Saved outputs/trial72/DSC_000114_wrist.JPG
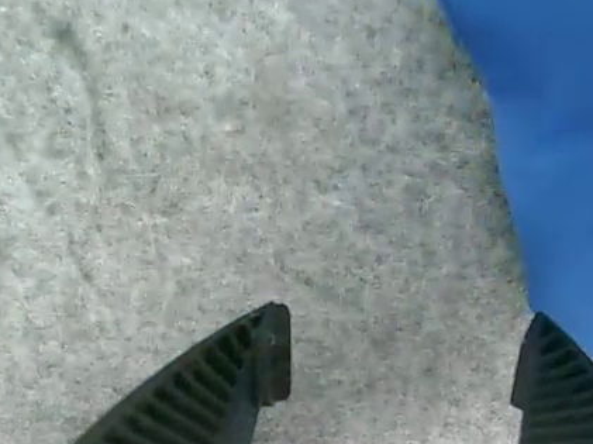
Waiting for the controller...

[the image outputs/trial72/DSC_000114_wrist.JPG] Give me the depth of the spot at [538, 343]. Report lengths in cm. 11.5 cm
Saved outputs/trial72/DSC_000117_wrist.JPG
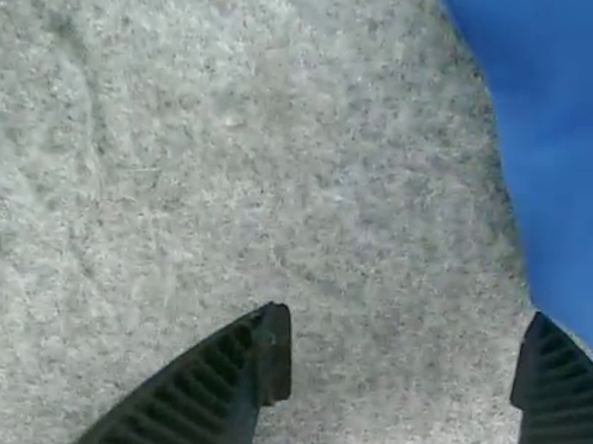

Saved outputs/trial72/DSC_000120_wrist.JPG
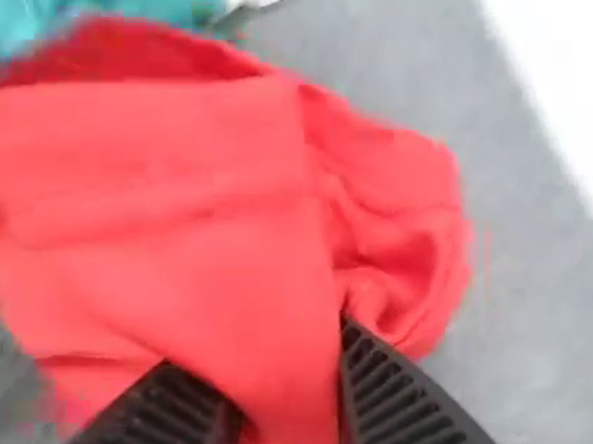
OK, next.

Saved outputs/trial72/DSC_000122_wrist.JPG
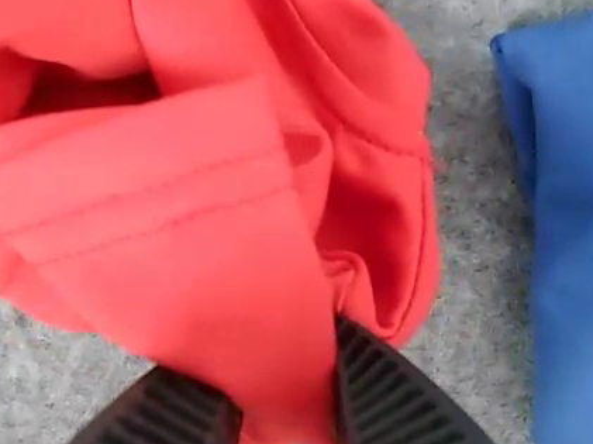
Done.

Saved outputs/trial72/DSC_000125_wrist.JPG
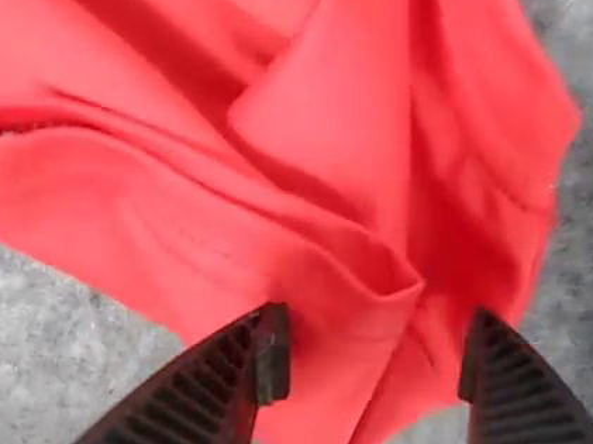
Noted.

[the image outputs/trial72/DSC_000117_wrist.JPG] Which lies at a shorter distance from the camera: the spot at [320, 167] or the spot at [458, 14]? The spot at [458, 14]
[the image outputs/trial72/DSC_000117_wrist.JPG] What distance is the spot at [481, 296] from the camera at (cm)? 22.6 cm
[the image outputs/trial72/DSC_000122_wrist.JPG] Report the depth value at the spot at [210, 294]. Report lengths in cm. 10.2 cm
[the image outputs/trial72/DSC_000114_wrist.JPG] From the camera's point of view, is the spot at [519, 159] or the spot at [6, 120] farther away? The spot at [6, 120]
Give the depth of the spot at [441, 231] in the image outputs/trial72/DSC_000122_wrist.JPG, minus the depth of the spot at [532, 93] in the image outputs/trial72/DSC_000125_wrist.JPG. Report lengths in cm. 4.4 cm
